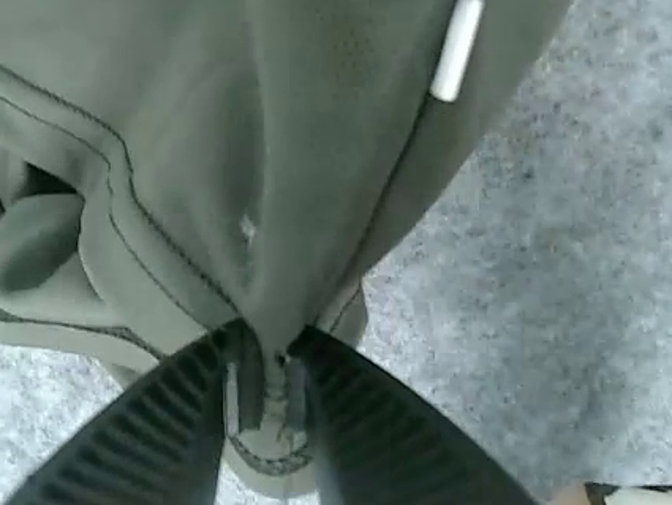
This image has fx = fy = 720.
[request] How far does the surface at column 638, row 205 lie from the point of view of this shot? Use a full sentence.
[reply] The camera is separated from the surface at column 638, row 205 by 0.203 metres.
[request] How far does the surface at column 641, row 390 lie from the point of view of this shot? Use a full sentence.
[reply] The camera is separated from the surface at column 641, row 390 by 0.226 metres.
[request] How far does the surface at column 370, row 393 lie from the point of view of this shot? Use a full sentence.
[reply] The camera is separated from the surface at column 370, row 393 by 0.112 metres.
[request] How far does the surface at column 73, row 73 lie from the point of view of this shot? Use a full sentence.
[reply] The camera is separated from the surface at column 73, row 73 by 0.165 metres.
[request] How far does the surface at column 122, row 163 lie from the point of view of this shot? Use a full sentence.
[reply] The camera is separated from the surface at column 122, row 163 by 0.167 metres.
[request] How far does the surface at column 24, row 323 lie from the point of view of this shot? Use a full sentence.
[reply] The camera is separated from the surface at column 24, row 323 by 0.181 metres.
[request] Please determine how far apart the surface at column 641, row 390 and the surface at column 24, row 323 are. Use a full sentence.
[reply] distance from the surface at column 641, row 390 to the surface at column 24, row 323 is roughly 0.178 metres
